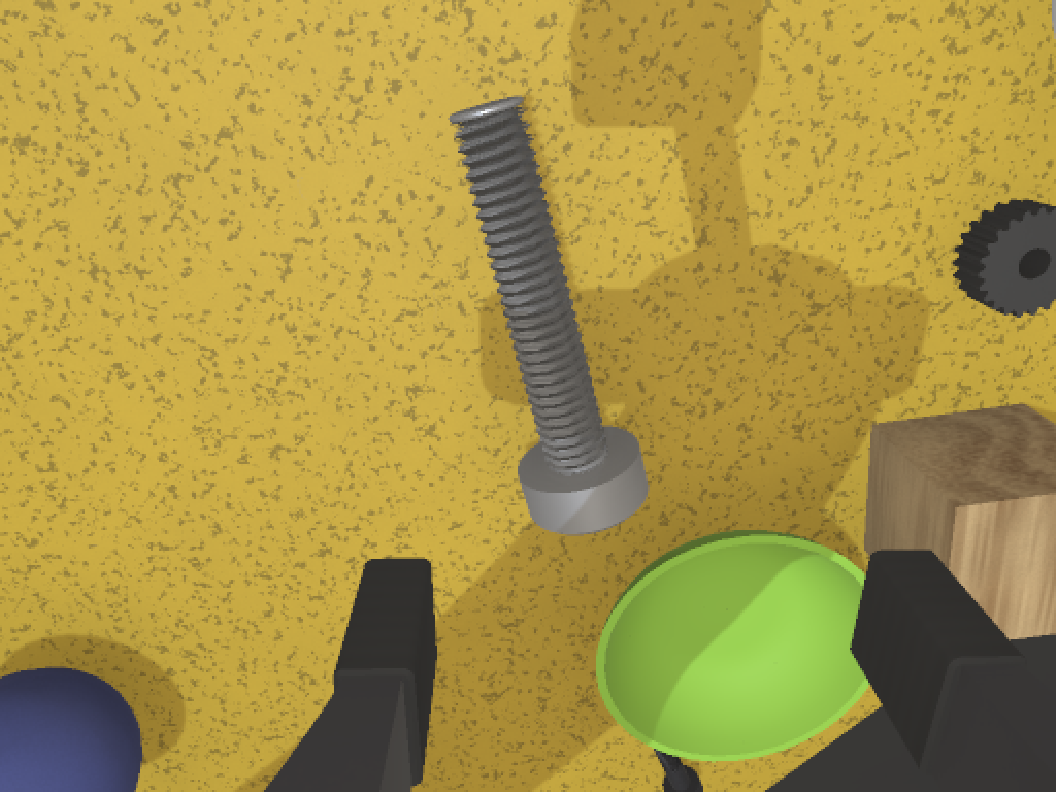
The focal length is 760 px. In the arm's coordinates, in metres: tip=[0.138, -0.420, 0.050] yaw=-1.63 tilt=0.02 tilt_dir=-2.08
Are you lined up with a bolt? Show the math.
Bolt: at (545, 335)
Where the gripper would land: (566, 321)
Gap right in the picture ≈ -0.006 m
Gap up in the picture ≈ -0.001 m
Picture right, in the arm's axes = (cos(yaw), sin(yaw)) = (cos(-1.63), sin(-1.63)) = (-0.059, -0.998)
Picture up, in the arm's axes = (-sin(yaw), cos(yaw)) = (0.998, -0.059)
Move = gap right × picture right + gap up × picture up = -0.006 × (-0.059, -0.998) + (-0.001) × (0.998, -0.059) = (-0.001, 0.006) m
Goal = tip + move = (0.138, -0.420) + (-0.001, 0.006) = (0.137, -0.414) m
Length of the move = √((-0.001)² + 0.006²) = 0.006 m
Lined up (within 0.02 m)? 0.006 < 0.02, so yes
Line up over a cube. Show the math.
Cube: at (974, 506)
Where the gripper would land: (566, 321)
Gap right in the picture ≈ 0.110 m
Gap up in the picture ≈ -0.045 m
Picture right, in the arm's axes = (cos(yaw), sin(yaw)) = (cos(-1.63), sin(-1.63)) = (-0.059, -0.998)
Picture up, in the arm's axes = (-sin(yaw), cos(yaw)) = (0.998, -0.059)
Move = gap right × picture right + gap up × picture up = 0.110 × (-0.059, -0.998) + (-0.045) × (0.998, -0.059) = (-0.051, -0.107) m
Goal = tip + move = (0.138, -0.420) + (-0.051, -0.107) = (0.087, -0.527) m
Length of the move = √((-0.051)² + (-0.107)²) = 0.119 m
Already lined up (within 0.02 m)? 0.119 ≥ 0.02, so no
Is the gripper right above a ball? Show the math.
Ball: at (67, 733)
Where the gripper would land: (566, 321)
Gap right in the picture ≈ -0.157 m
Gap up in the picture ≈ -0.126 m
Picture right, in the arm's axes = (cos(yaw), sin(yaw)) = (cos(-1.63), sin(-1.63)) = (-0.059, -0.998)
Picture up, in the arm's axes = (-sin(yaw), cos(yaw)) = (0.998, -0.059)
Move = gap right × picture right + gap up × picture up = -0.157 × (-0.059, -0.998) + (-0.126) × (0.998, -0.059) = (-0.116, 0.164) m
Goal = tip + move = (0.138, -0.420) + (-0.116, 0.164) = (0.022, -0.256) m
Length of the move = √((-0.116)² + 0.164²) = 0.201 m
Lined up (within 0.02 m)? 0.201 ≥ 0.02, so no
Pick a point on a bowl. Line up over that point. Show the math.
Bowl: at (733, 646)
Where the gripper would land: (566, 321)
Gap right in the picture ≈ 0.066 m
Gap up in the picture ≈ -0.134 m
Picture right, in the arm's axes = (cos(yaw), sin(yaw)) = (cos(-1.63), sin(-1.63)) = (-0.059, -0.998)
Picture up, in the arm's axes = (-sin(yaw), cos(yaw)) = (0.998, -0.059)
Move = gap right × picture right + gap up × picture up = 0.066 × (-0.059, -0.998) + (-0.134) × (0.998, -0.059) = (-0.138, -0.058) m
Goal = tip + move = (0.138, -0.420) + (-0.138, -0.058) = (0.000, -0.478) m
Length of the move = √((-0.138)² + (-0.058)²) = 0.150 m
Already lined up (within 0.02 m)? 0.150 ≥ 0.02, so no
